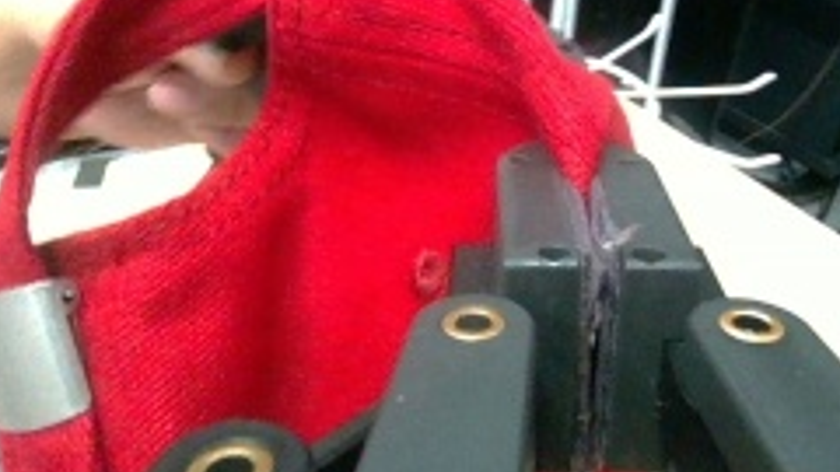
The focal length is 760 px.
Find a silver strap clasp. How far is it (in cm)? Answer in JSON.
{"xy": [22, 358], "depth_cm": 10.5}
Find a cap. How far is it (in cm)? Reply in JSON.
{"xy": [330, 155], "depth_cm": 13.7}
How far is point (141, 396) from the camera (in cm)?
11.6
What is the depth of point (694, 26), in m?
1.745
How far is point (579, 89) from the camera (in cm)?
12.0
